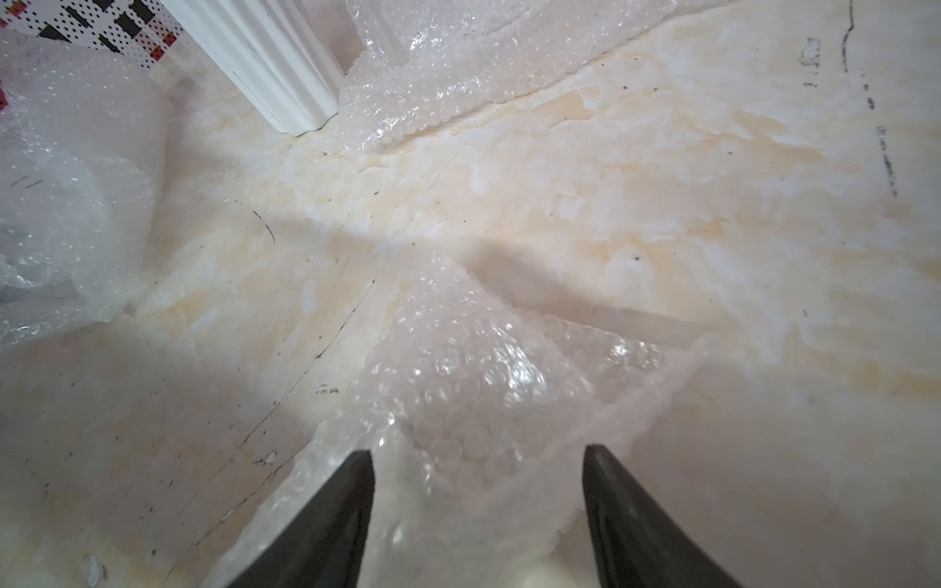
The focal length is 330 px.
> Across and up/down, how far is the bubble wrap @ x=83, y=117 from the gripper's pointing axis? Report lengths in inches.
13.3 to the left and 3.3 up
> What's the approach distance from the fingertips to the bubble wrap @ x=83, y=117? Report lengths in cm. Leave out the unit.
24.8
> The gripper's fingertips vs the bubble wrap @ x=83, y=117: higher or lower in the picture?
lower
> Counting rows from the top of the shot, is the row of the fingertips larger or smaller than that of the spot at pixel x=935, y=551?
smaller
